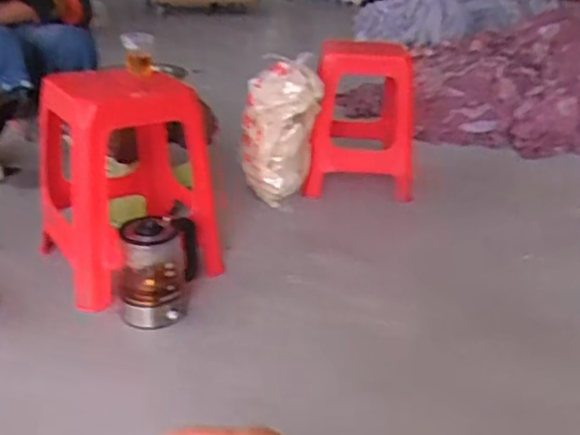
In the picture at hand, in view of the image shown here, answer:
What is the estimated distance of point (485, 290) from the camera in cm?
143.4

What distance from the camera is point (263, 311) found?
131.2cm

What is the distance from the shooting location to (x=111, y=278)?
1.21 m

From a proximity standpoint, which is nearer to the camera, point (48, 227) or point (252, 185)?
point (48, 227)

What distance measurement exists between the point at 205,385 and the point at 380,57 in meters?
1.03

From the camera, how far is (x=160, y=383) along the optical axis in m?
1.07

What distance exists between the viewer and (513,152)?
2.34 m

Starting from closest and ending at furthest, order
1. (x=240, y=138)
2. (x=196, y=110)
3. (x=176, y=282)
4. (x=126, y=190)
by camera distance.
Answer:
(x=176, y=282)
(x=196, y=110)
(x=126, y=190)
(x=240, y=138)

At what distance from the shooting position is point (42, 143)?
131.7cm

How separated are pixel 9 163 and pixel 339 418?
127.0cm

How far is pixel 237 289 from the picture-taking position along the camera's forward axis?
1.33 meters

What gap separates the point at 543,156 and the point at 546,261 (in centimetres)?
90.1

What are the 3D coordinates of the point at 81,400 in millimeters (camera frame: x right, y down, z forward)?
(-352, 309, 1019)

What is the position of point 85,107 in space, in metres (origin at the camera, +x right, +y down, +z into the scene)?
(-0.378, -0.204, 1.116)

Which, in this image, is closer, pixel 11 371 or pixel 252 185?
pixel 11 371

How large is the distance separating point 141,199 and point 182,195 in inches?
4.36

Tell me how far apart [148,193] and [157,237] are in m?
0.48

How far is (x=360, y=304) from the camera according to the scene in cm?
136.9

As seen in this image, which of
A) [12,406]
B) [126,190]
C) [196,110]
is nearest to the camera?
[12,406]

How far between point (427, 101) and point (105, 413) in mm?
2078

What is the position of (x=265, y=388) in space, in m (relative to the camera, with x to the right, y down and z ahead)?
(-0.045, 0.316, 1.111)

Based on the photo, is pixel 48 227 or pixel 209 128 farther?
pixel 209 128

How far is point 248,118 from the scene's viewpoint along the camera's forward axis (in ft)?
5.54
